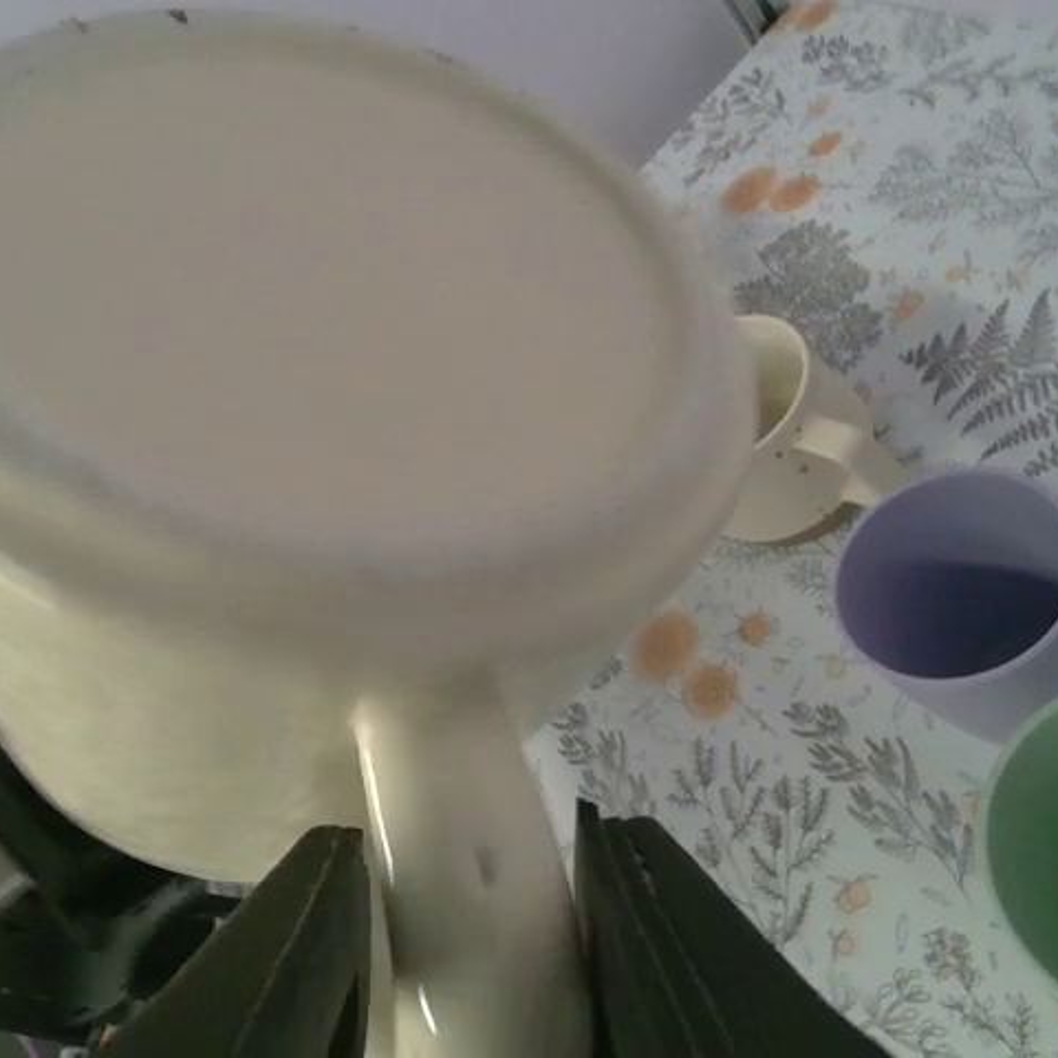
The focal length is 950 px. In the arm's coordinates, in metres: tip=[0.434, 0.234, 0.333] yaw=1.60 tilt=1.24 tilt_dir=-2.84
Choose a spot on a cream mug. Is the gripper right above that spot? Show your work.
Cream mug: at (296, 483)
Going straight down, the gripper lands at: (492, 874)
Error right in the picture: about 0.005 m (as if seen from straight overhead; perspective puts the point's pixel left of the landing spot)
Error up in the picture: about 0.025 m
Picture right, in the arm's axes = (cos(yaw), sin(yaw)) = (cos(1.60), sin(1.60)) = (-0.029, 1.000)
Picture up, in the arm's axes = (-sin(yaw), cos(yaw)) = (-1.000, -0.029)
Move = error right * picture right + error up * picture up = 0.005 * (-0.029, 1.000) + 0.025 * (-1.000, -0.029) = (-0.025, 0.004) m
Target = tip + move = (0.434, 0.234) + (-0.025, 0.004) = (0.409, 0.238) m
Length of the move = sqrt((-0.025)^2 + 0.004^2) = 0.025 m
Lined up (within 0.02 m)? 0.025 >= 0.02, so no
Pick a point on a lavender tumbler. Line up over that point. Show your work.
Lavender tumbler: at (973, 600)
Going straight down, the gripper lands at: (492, 874)
Error right in the picture: about 0.021 m
Error up in the picture: about 0.178 m
Picture right, in the arm's axes = (cos(yaw), sin(yaw)) = (cos(1.60), sin(1.60)) = (-0.029, 1.000)
Picture up, in the arm's axes = (-sin(yaw), cos(yaw)) = (-1.000, -0.029)
Move = error right * picture right + error up * picture up = 0.021 * (-0.029, 1.000) + 0.178 * (-1.000, -0.029) = (-0.179, 0.016) m
Target = tip + move = (0.434, 0.234) + (-0.179, 0.016) = (0.255, 0.250) m
Length of the move = sqrt((-0.179)^2 + 0.016^2) = 0.180 m
Lined up to begin with (within 0.02 m)? 0.180 >= 0.02, so no
